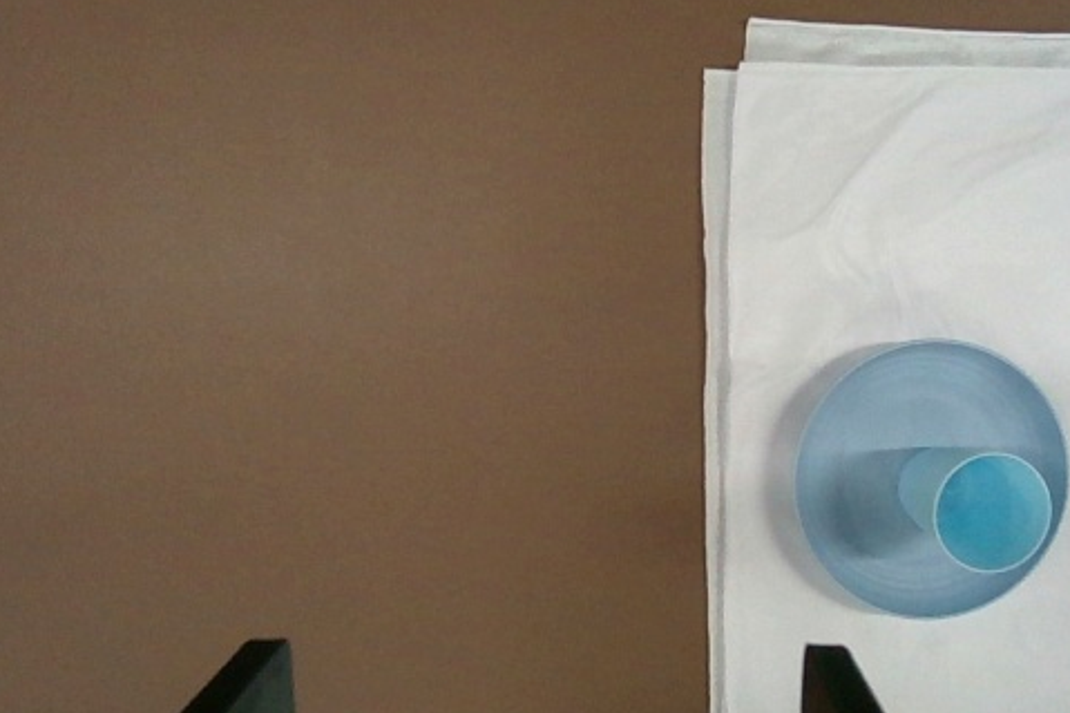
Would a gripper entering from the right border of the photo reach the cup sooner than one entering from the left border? yes
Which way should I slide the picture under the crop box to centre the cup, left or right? left
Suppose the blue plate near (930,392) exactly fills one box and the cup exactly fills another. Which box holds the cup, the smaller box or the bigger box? the smaller box
